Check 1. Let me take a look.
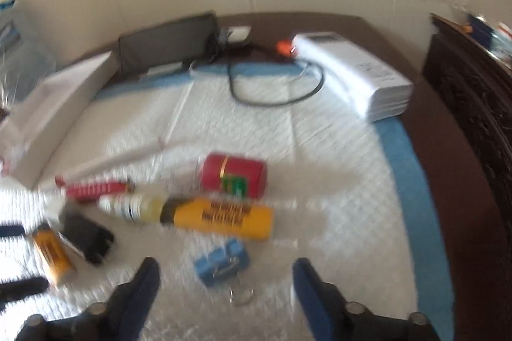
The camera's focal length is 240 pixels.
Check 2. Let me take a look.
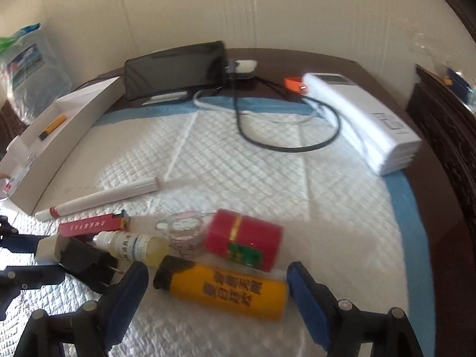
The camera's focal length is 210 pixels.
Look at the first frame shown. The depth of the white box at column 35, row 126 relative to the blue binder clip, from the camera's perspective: farther.
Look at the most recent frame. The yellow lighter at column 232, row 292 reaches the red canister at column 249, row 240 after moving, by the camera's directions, 8 millimetres to the right, 28 millimetres up and 0 millimetres forward.
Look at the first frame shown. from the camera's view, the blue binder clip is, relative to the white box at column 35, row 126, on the right.
